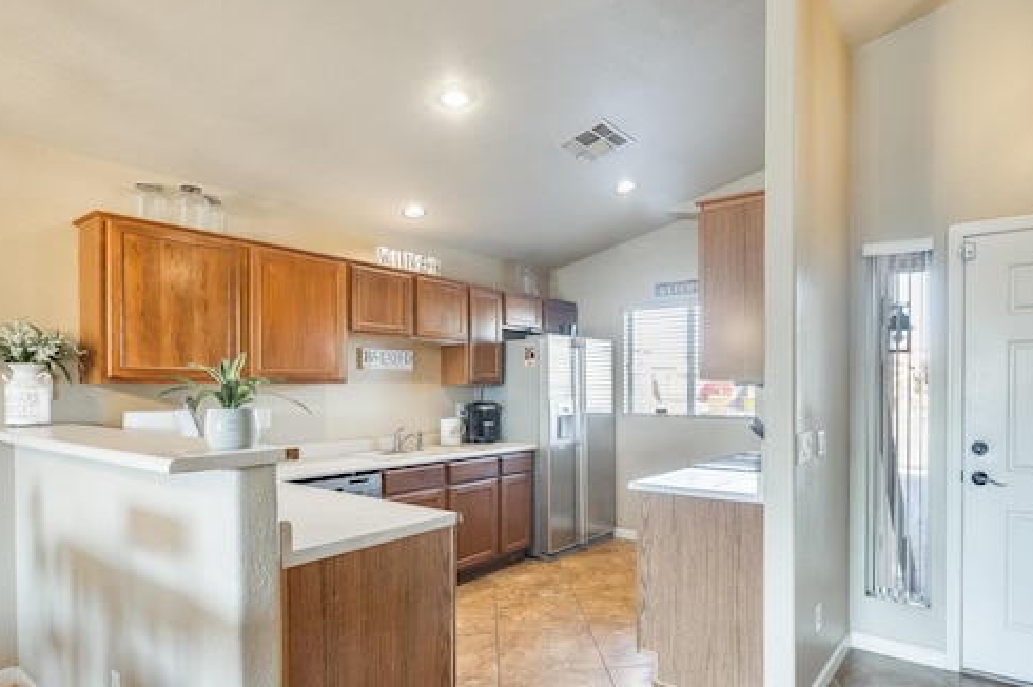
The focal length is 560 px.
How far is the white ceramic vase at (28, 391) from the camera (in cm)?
252.1
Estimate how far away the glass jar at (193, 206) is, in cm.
305.1
